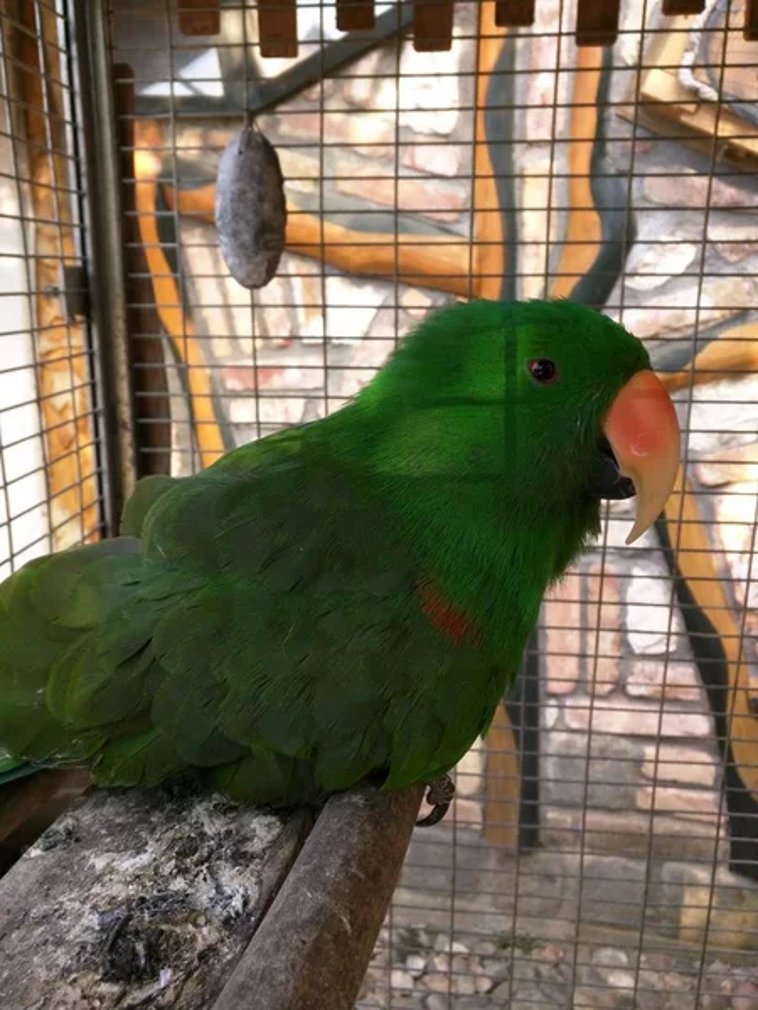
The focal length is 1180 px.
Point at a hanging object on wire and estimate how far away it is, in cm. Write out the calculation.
Position in the image: (251, 207)
Endpoints: (248, 123), (253, 287)
Size in the image = √((253 - 248)² + (287 - 123)²) = 164 px
Physical size ≈ 13.0 cm
Distance from the camera = focal length × physical size / size in the image = 1180 × 13.0 / 164 = 93.5 cm
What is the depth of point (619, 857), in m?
1.322
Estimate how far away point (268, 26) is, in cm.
97.0
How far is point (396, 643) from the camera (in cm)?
66.7
